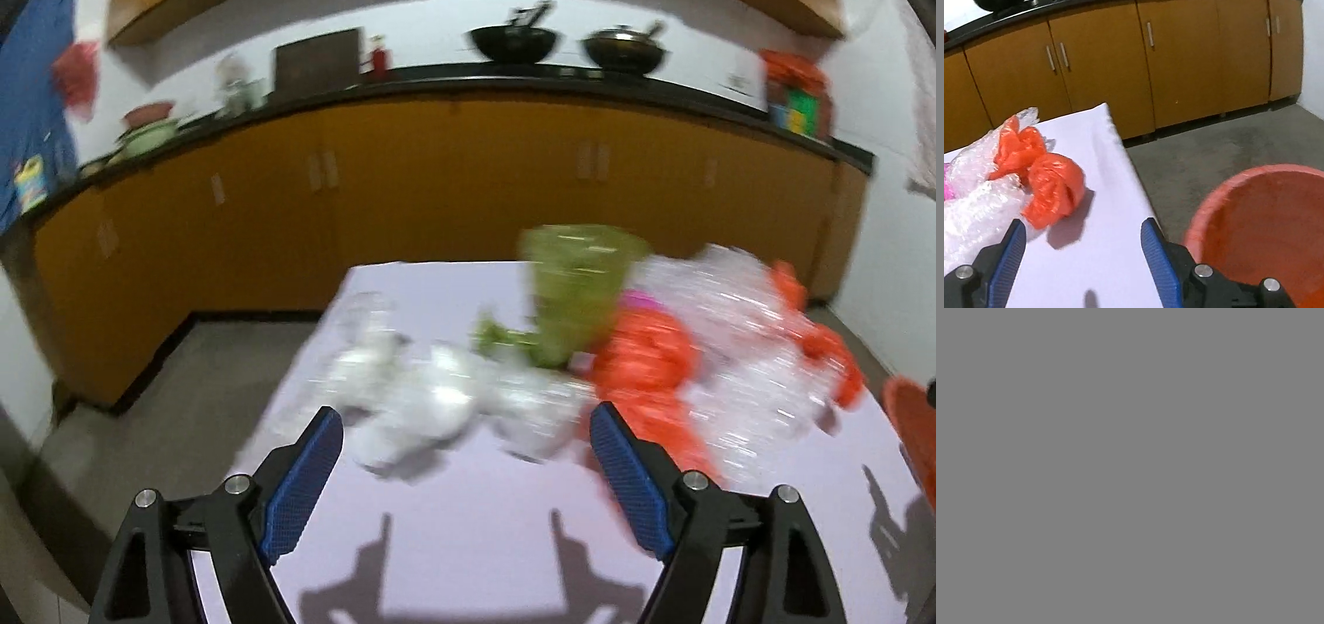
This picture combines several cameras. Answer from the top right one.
The depth offset of the spot at (950, 54) relative to the spot at (1063, 177) is 539 mm.
The camera sees the orange bag at pixel (1052, 194) at a depth of 209 mm.
Depth-wise, of the spot at (996, 120) and the spot at (1203, 153), the nearer is the spot at (996, 120).
In camera coordinates, the spot at (1199, 142) has a depth of 1241 mm.
In camera coordinates, the spot at (1081, 100) has a depth of 1064 mm.
The range from the camera to the spot at (1245, 1) is 1007 mm.
Measured in 3D, the distance from the orange bag at pixel (1052, 194) to the spot at (1245, 1) is 1337 mm.
